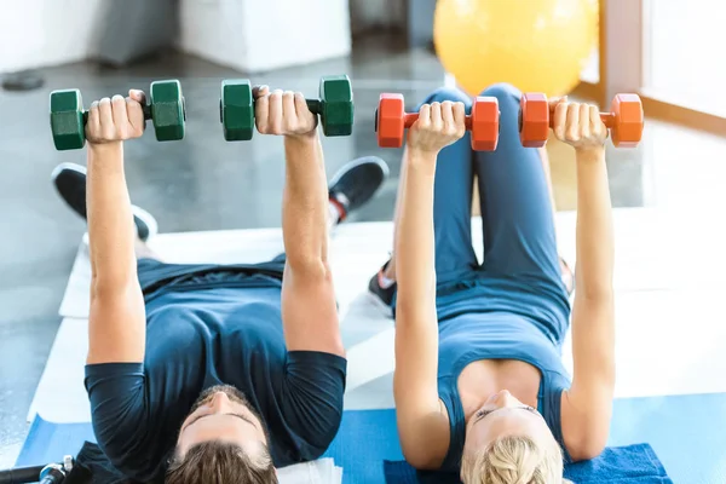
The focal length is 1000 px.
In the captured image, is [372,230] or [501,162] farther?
[372,230]

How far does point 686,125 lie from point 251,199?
2.01 metres

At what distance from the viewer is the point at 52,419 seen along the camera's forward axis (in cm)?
249

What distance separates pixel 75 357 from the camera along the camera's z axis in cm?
277

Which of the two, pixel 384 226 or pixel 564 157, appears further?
pixel 564 157

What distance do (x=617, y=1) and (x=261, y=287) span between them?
9.03 feet

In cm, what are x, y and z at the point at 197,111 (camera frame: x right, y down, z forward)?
(-83, -66, 505)

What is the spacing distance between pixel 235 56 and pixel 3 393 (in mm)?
3544

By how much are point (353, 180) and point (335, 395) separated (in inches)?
59.8

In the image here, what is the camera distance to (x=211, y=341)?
2121 mm

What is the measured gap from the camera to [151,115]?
73.5 inches

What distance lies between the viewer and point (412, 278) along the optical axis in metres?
1.94

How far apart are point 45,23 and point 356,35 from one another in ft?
6.28

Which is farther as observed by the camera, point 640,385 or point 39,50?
point 39,50

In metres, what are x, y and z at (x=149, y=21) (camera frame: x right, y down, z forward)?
(-1.32, -1.36, 6.17)

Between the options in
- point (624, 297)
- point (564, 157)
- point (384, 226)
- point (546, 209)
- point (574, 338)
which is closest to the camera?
point (574, 338)

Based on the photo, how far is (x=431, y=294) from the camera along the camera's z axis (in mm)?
1953

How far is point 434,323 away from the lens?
1.96 metres

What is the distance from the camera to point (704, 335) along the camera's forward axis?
2789 millimetres

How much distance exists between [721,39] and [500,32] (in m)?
1.28

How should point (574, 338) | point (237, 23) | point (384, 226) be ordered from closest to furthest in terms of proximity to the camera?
point (574, 338) → point (384, 226) → point (237, 23)

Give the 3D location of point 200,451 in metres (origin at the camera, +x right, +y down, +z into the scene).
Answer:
(-0.28, 0.35, 1.69)

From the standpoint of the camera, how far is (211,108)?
16.8 feet
